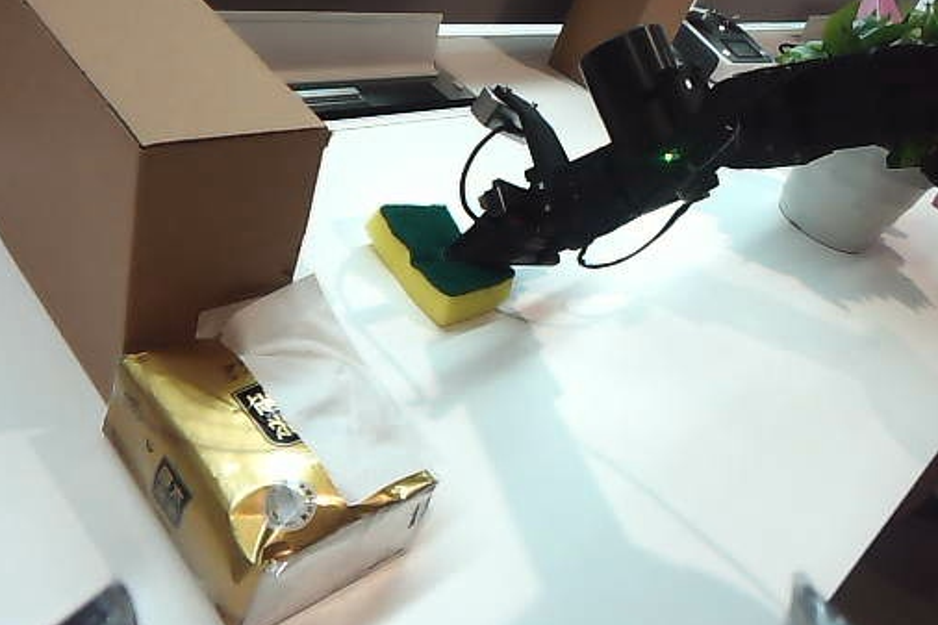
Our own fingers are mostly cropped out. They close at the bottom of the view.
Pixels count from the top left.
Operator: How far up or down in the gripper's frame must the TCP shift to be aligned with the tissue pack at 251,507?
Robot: You'd move 18.6 centimeters down.
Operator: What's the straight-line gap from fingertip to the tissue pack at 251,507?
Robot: About 30.3 centimeters straight-line.
